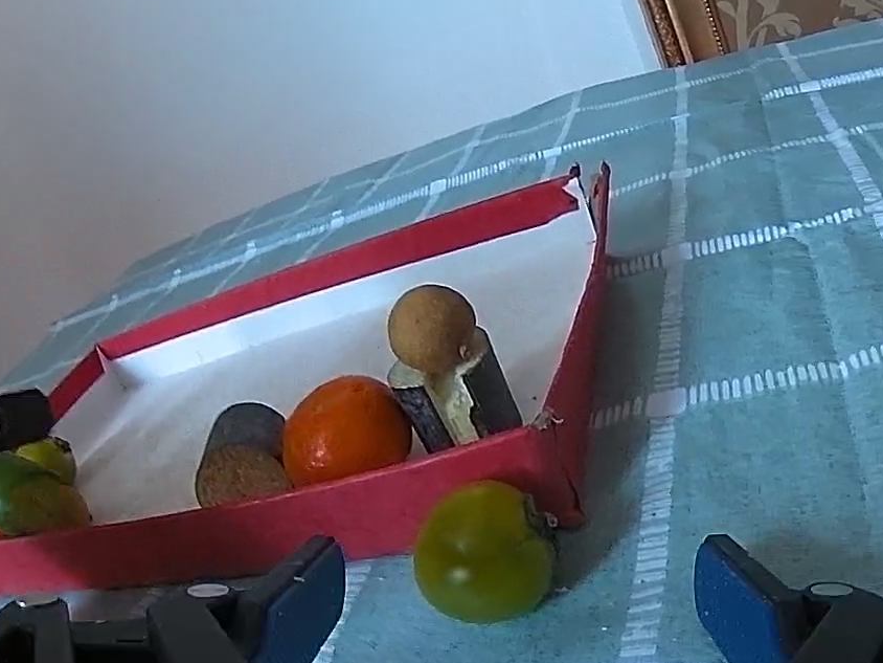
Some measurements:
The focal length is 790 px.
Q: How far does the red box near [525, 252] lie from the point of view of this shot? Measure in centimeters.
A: I'd say 36cm.
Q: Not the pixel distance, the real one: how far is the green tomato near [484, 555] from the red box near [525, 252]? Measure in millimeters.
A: About 211mm apart.
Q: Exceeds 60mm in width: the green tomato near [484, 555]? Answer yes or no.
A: no
